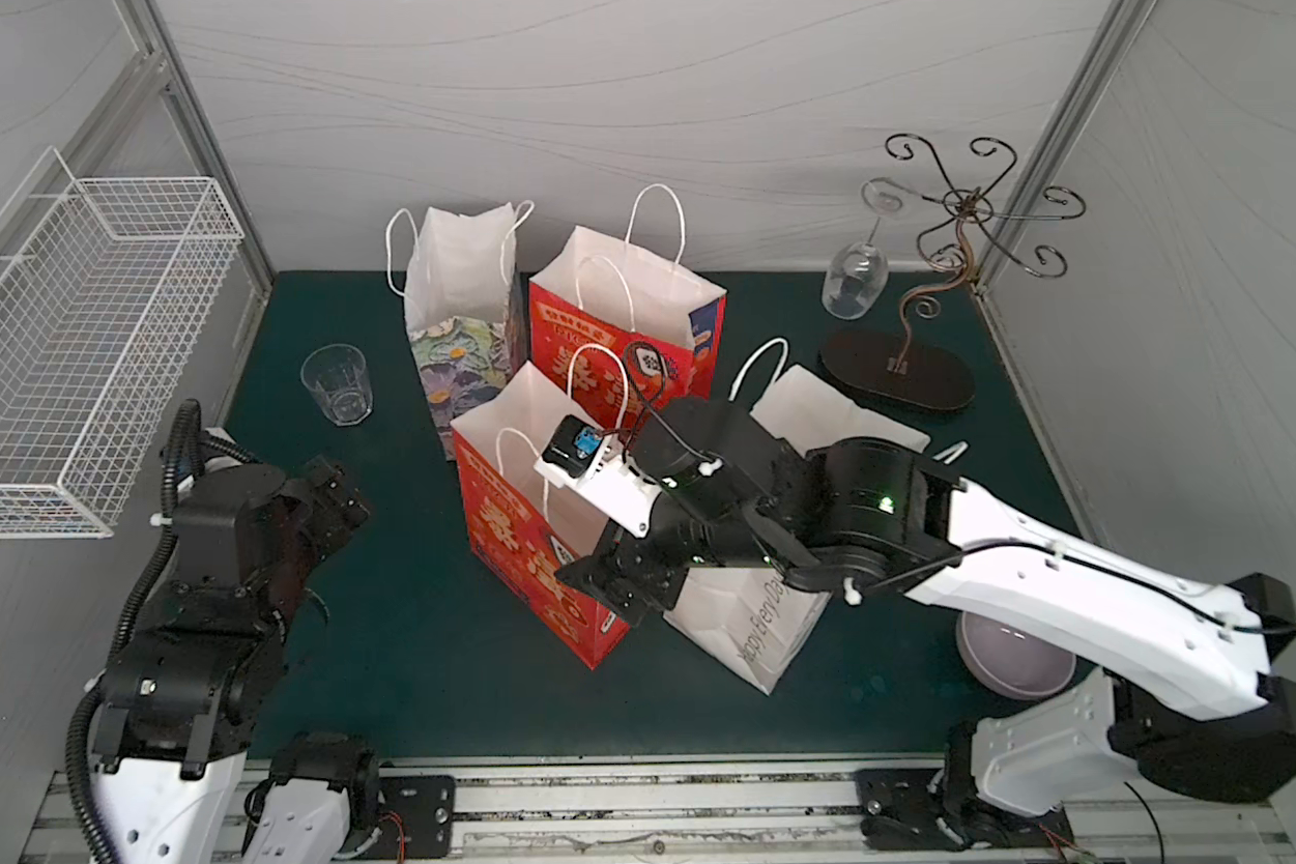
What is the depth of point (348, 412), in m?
1.043
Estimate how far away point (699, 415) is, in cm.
44.2
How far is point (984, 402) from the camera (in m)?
1.082
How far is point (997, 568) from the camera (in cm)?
40.4
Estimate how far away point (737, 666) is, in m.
0.824
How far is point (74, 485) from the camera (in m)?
0.563
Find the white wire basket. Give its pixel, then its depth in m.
(34, 394), 0.697 m
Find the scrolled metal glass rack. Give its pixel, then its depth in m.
(924, 376), 1.086 m
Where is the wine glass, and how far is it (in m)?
(855, 281), 0.945 m
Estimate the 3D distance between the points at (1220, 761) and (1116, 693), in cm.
10.4
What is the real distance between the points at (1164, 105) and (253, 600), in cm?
107.1
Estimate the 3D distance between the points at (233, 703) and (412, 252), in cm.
55.2
